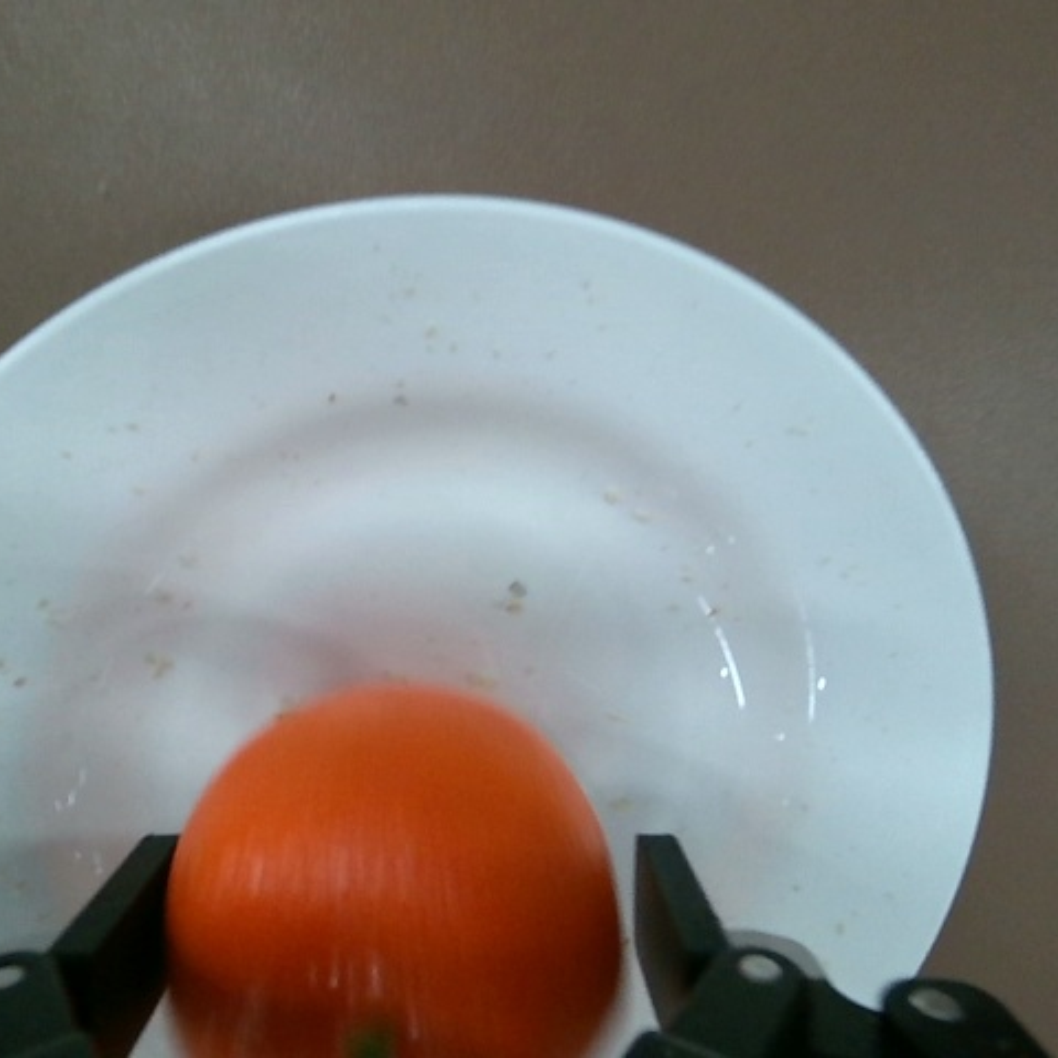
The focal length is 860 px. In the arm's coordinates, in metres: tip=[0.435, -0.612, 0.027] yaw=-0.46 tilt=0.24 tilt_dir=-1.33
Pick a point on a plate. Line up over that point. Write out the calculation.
Plate: at (519, 452)
Going straight down, the gripper lands at: (398, 773)
Offset right in the picture ≈ 0.025 m
Offset up in the picture ≈ 0.075 m
Picture right, in the arm's axes = (cos(yaw), sin(yaw)) = (cos(-0.46), sin(-0.46)) = (0.896, -0.444)
Picture up, in the arm's axes = (-sin(yaw), cos(yaw)) = (0.444, 0.896)
Move = offset right × picture right + offset up × picture up = 0.025 × (0.896, -0.444) + 0.075 × (0.444, 0.896) = (0.056, 0.056) m
Goal = tip + move = (0.435, -0.612) + (0.056, 0.056) = (0.491, -0.556) m
Length of the move = √(0.056² + 0.056²) = 0.079 m
Lined up before the move (within 0.02 m)? 0.079 ≥ 0.02, so no
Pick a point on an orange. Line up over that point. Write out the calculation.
Orange: at (393, 887)
Going straight down, the gripper lands at: (398, 773)
Offset right in the picture ≈ -0.007 m
Offset up in the picture ≈ 0.027 m (as if seen from straight overhead; perspective puts the point's pixel below the landing spot)
Picture right, in the arm's axes = (cos(yaw), sin(yaw)) = (cos(-0.46), sin(-0.46)) = (0.896, -0.444)
Picture up, in the arm's axes = (-sin(yaw), cos(yaw)) = (0.444, 0.896)
Move = offset right × picture right + offset up × picture up = -0.007 × (0.896, -0.444) + 0.027 × (0.444, 0.896) = (0.006, 0.027) m
Goal = tip + move = (0.435, -0.612) + (0.006, 0.027) = (0.441, -0.585) m
Length of the move = √(0.006² + 0.027²) = 0.028 m
Lined up before the move (within 0.02 m)? 0.028 ≥ 0.02, so no
